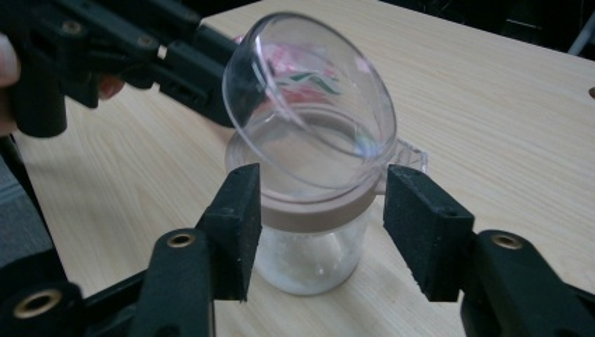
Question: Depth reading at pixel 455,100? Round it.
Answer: 34 centimeters

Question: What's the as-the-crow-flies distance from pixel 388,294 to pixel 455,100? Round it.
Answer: 25 centimeters

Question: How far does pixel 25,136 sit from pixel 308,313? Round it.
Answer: 33 centimeters

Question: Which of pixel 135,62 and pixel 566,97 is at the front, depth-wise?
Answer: pixel 135,62

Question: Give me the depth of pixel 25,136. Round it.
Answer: 31 centimeters

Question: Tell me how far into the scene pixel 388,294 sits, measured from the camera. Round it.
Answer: 19 centimeters

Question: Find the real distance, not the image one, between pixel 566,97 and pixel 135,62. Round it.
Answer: 43 centimeters

